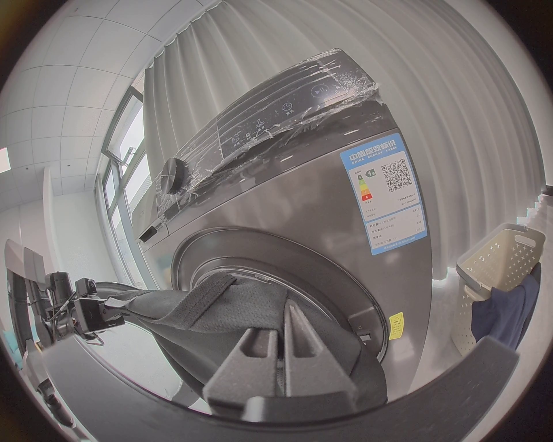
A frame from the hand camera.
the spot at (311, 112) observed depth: 12 centimetres
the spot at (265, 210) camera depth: 17 centimetres
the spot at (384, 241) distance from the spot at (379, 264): 3 centimetres
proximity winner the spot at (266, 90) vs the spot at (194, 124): the spot at (266, 90)
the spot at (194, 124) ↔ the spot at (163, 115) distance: 44 centimetres
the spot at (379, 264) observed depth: 14 centimetres
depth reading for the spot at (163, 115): 84 centimetres
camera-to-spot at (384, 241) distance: 13 centimetres
